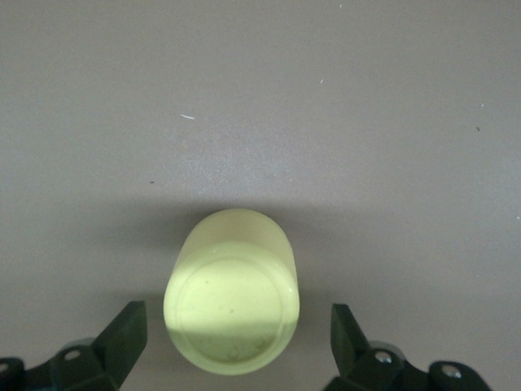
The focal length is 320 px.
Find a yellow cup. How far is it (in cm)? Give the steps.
Location: (230, 305)
Edge pixels: (165, 292), (297, 292)
Size in pixels = 297 - 165 = 132 px
True size: about 5.4 cm
Distance from the camera = focal length * true size / size in pixels = 320 * 5.4 / 132 = 13.1 cm
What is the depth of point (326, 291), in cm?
21.3
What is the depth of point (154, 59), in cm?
20.5
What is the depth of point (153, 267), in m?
0.206
